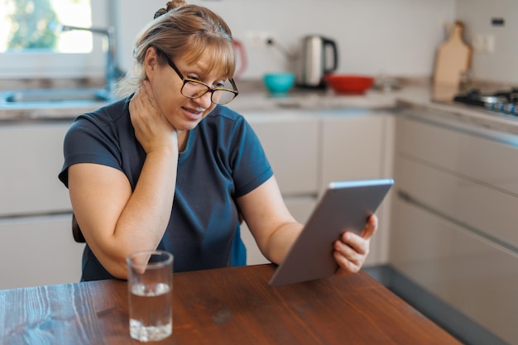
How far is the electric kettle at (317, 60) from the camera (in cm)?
315.0
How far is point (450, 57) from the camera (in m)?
3.377
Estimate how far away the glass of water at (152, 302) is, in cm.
94.1
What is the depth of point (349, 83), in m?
3.070
